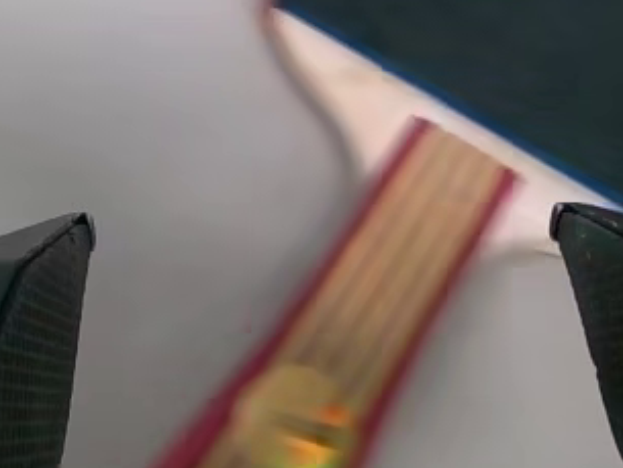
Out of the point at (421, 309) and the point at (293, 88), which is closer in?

point at (421, 309)

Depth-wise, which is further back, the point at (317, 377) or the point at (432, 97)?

point at (432, 97)

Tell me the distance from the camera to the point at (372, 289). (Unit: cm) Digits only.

16.0

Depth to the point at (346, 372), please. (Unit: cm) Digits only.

14.8

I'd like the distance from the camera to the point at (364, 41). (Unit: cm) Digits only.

20.1

